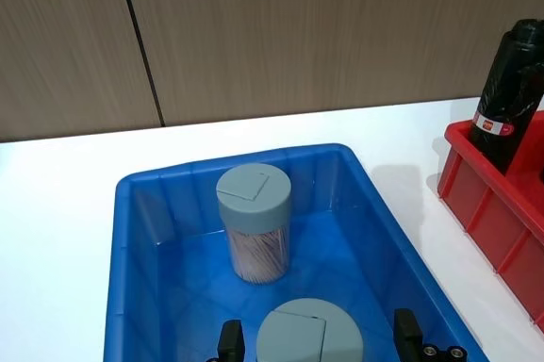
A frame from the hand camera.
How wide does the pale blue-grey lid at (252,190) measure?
4.4 centimeters

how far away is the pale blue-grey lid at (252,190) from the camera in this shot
23.6 centimeters

